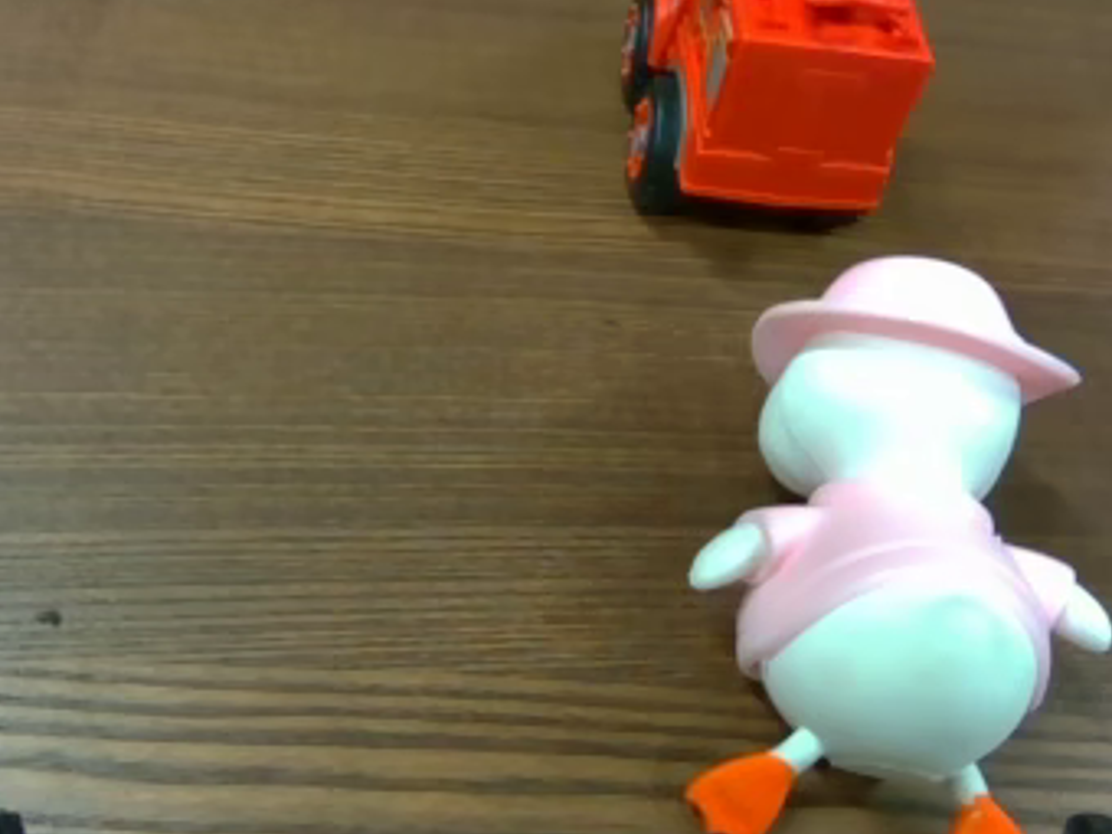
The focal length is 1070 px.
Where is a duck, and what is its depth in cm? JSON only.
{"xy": [904, 616], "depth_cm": 17.8}
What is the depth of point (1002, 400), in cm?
20.7
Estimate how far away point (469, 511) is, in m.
0.230
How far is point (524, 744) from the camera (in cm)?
20.3
